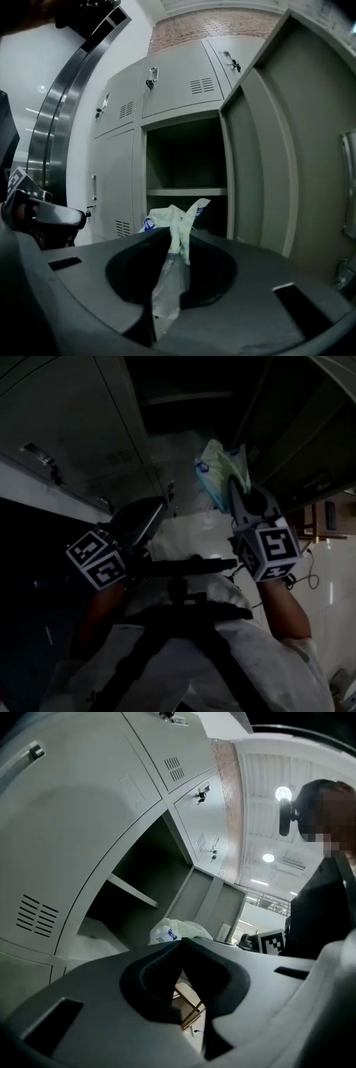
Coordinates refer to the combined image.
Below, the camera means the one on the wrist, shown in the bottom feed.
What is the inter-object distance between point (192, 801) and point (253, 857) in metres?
5.147

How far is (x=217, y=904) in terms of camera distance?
0.396 metres

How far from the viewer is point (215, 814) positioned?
450 mm

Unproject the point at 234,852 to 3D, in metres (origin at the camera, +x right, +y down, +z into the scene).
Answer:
(1.759, -1.161, 2.922)

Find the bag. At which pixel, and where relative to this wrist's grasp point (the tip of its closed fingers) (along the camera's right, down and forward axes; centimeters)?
(178, 930), offset (-1.0, 3.7, 11.4)

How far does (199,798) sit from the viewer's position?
12.32 inches

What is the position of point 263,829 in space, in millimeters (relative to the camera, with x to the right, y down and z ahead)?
(3062, -2182, 2792)

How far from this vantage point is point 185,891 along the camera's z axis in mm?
420

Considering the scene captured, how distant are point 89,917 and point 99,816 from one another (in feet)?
1.459

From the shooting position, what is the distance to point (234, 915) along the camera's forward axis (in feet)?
1.222

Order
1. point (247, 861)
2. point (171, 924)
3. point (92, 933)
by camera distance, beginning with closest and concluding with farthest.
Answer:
point (171, 924), point (92, 933), point (247, 861)

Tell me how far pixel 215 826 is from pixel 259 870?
17.731 ft

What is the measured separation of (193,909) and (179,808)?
0.344 metres

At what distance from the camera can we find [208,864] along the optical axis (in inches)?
21.72

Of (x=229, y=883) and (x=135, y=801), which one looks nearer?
(x=135, y=801)

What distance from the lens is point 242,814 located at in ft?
8.626

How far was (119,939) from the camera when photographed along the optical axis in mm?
382

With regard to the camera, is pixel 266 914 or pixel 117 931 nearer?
pixel 117 931
